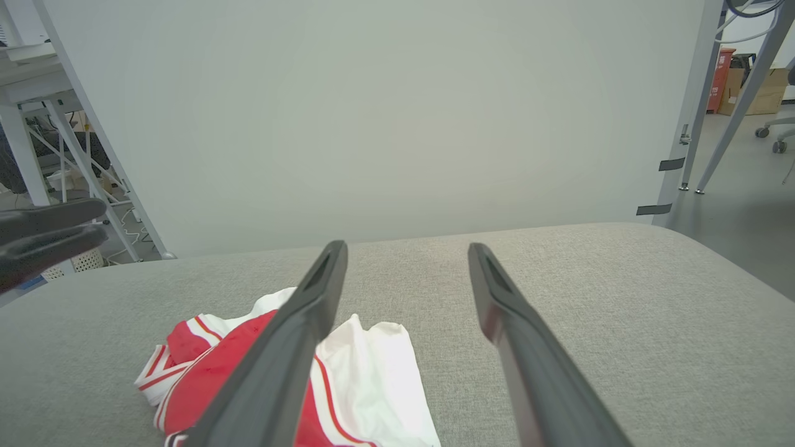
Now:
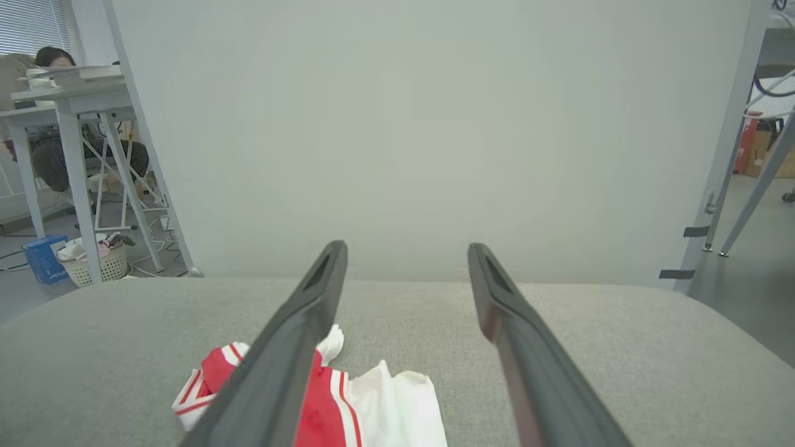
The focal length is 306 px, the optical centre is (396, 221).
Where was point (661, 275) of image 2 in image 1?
[638, 212]
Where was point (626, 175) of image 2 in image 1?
[599, 111]
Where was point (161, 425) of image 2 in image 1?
[128, 404]
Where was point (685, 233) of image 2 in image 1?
[661, 167]
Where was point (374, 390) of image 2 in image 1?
[346, 344]
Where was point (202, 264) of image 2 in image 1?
[175, 248]
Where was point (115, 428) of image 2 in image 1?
[81, 413]
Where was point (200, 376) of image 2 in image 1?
[165, 351]
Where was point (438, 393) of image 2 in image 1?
[413, 340]
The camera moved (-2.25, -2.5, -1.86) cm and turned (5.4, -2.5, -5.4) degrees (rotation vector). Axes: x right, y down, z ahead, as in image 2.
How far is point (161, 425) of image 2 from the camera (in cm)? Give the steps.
Match in image 1: (128, 404)
Lens distortion: too large to triangulate
Depth by eye: about 26.5 cm
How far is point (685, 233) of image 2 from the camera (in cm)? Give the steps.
Match in image 1: (661, 167)
Lens distortion: too large to triangulate
Depth by eye: about 57.1 cm
